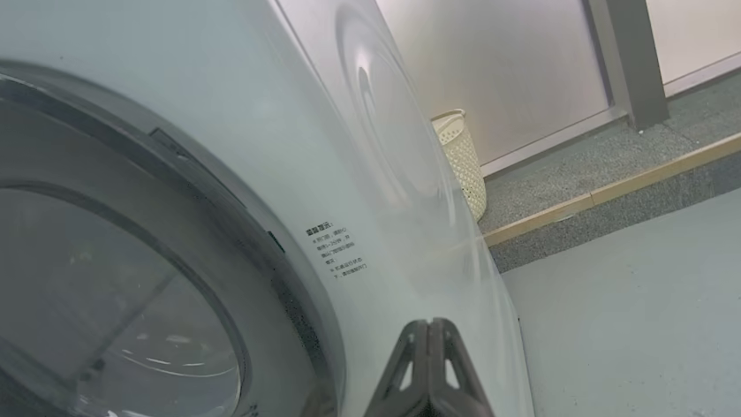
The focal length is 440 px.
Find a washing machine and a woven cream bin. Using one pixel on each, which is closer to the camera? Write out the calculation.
Washing machine: at (171, 226), depth ≈ 30.0 cm
Woven cream bin: at (450, 127), depth ≈ 94.9 cm
Depths: 30.0 < 94.9
Closer to the camera: washing machine
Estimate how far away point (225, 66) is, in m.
0.271
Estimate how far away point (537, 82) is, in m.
1.155
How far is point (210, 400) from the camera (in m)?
0.476
